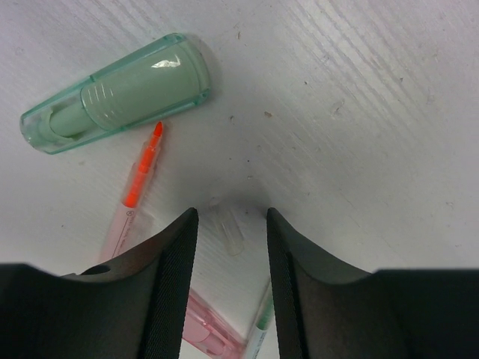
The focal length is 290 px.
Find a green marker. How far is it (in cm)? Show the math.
Location: (120, 93)
Edges: (99, 70), (129, 128)
Span in the image = √((129 − 99)² + (128 − 70)²) = 65 px
Actual span ≈ 2.5 cm
Distance = focal length × actual span / span in the image = 290 × 2.5 / 65 = 11.2 cm
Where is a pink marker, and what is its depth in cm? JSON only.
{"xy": [202, 329], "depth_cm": 18.6}
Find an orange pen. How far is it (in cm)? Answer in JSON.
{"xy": [142, 164], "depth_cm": 13.4}
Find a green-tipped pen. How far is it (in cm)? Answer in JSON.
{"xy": [263, 326], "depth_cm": 18.8}
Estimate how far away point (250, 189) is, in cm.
14.4
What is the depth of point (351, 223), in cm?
15.1
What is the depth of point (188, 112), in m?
0.127
